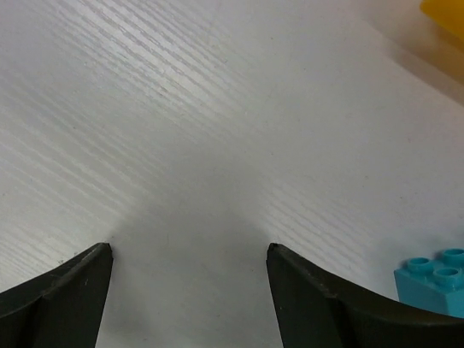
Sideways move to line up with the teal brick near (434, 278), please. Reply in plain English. The left-right offset of the teal brick near (434, 278) with respect to the end effector is 0.099 metres right.
